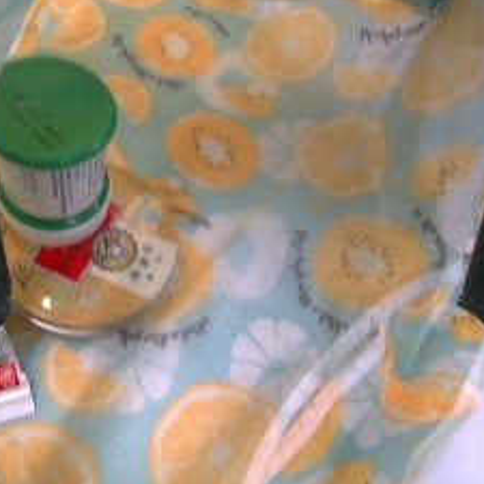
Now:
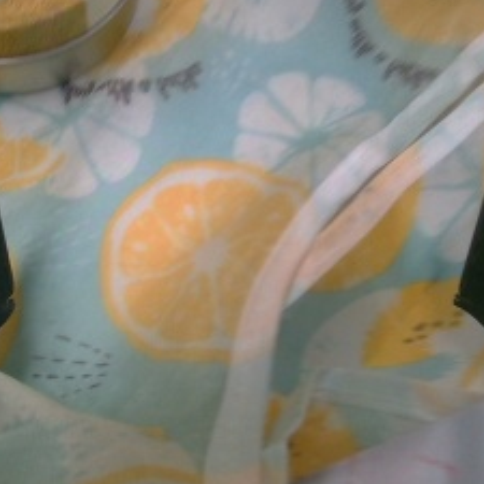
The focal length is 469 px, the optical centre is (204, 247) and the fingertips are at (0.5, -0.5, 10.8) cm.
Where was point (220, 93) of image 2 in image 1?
[220, 335]
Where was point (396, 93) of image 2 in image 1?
[326, 334]
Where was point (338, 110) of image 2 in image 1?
[292, 344]
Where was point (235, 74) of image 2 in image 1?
[228, 321]
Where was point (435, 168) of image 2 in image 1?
[351, 389]
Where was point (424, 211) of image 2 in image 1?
[345, 416]
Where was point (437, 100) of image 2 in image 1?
[350, 342]
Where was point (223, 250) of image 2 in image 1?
[227, 449]
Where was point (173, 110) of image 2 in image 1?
[191, 349]
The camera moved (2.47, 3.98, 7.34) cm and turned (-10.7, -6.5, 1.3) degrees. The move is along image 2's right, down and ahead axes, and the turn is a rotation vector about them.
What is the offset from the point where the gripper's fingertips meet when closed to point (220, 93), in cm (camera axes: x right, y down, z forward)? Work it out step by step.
Same point in image 1: (220, 335)
Lens distortion: small
Without the rotation = (220, 335) rotated by (10.7, 6.5, -1.3) degrees = (274, 246)
Shift in y = 246 - 93 = 153 px
Pixels from centre = 246 - 247 = -1 px
Depth = (focal length * move down - pixels from centre * move ahead) / shift = (469 * 3.98 - (-1) * 7.34) / 153 = (1866.62 - (-7.34)) / 153 = 1873.96 / 153 = 12.2 cm
Right of the camera = (x - centre x) * depth / focal length = (220 - 204) * 12.2 / 469 = 0.4 cm
Down from the camera = (y - centre y) * depth / focal length = (93 - 247) * 12.2 / 469 = -4.0 cm
From the fingertips = (right, down, depth) - fingertips = (0.4, -4.0, 12.2) - (0.5, -0.5, 10.8) = (-0.1, -3.5, 1.4) cm
Would closing now pinch that exact spot? no
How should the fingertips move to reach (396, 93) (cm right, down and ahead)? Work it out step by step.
Same point in image 1: (326, 334)
Lens distortion: small
Without the rotation = (326, 334) rotated by (10.7, 6.5, -1.3) degrees = (383, 243)
Shift in y = 243 - 93 = 150 px
Pixels from centre = 243 - 247 = -4 px
Depth = (focal length * move down - pixels from centre * move ahead) / shift = (469 * 3.98 - (-4) * 7.34) / 150 = (1866.62 - (-29.36)) / 150 = 1895.98 / 150 = 12.6 cm
Right of the camera = (x - centre x) * depth / focal length = (396 - 204) * 12.6 / 469 = 5.2 cm
Down from the camera = (y - centre y) * depth / focal length = (93 - 247) * 12.6 / 469 = -4.1 cm
From the fingertips = (right, down, depth) - fingertips = (5.2, -4.1, 12.6) - (0.5, -0.5, 10.8) = (4.7, -3.6, 1.8) cm
Would closing now pinch that exact spot? no
